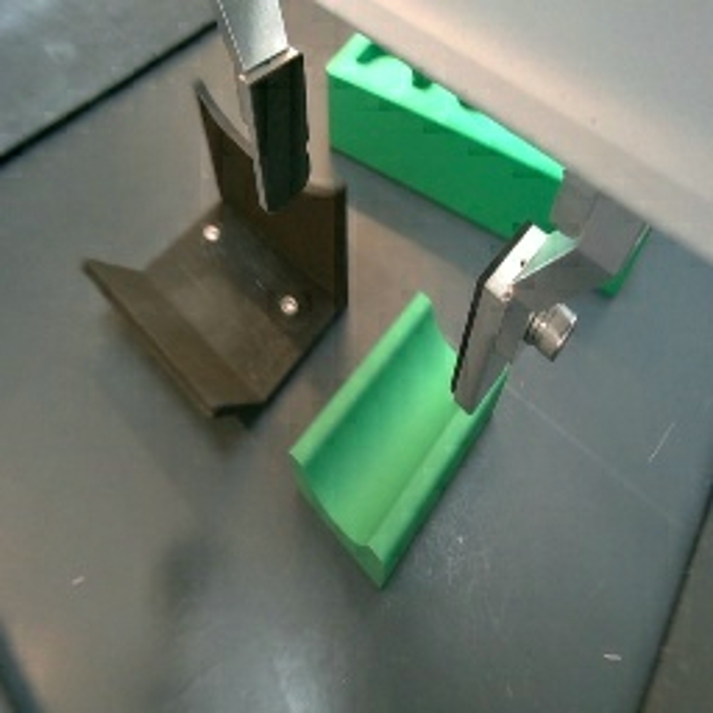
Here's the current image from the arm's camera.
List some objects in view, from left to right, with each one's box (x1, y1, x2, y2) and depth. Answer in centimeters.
black plastic bracket: [86, 84, 348, 418], 27.8 cm
green grooved block: [290, 295, 507, 588], 22.3 cm
green grooved block: [326, 33, 563, 240], 30.9 cm

